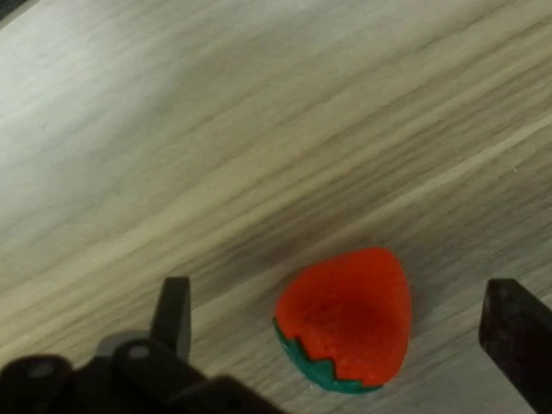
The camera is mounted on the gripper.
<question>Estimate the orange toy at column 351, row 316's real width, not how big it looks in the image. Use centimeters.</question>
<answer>4.5</answer>
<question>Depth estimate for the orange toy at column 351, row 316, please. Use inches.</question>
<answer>6.7</answer>
